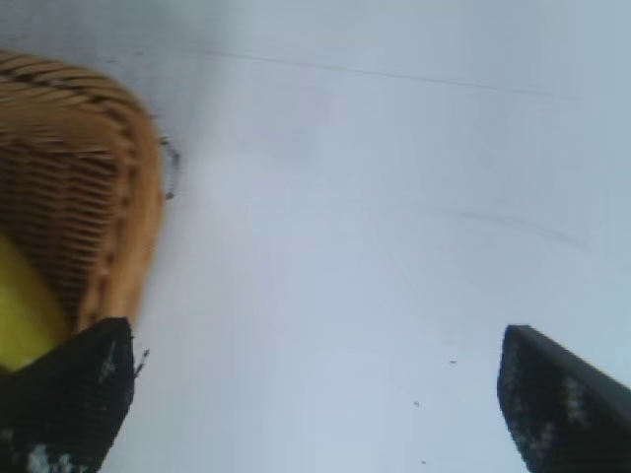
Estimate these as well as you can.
Along the camera's viewing axis, pixel column 278, row 230 is 276 mm out.
Straight-line distance, pixel column 287, row 52 to pixel column 367, row 269: 125 mm.
The distance separating pixel column 430, row 176 and pixel column 164, row 132 is roughly 146 mm.
Pixel column 164, row 132 appears at a camera distance of 276 mm.
Pixel column 71, row 370 and pixel column 278, row 230 are 186 mm apart.
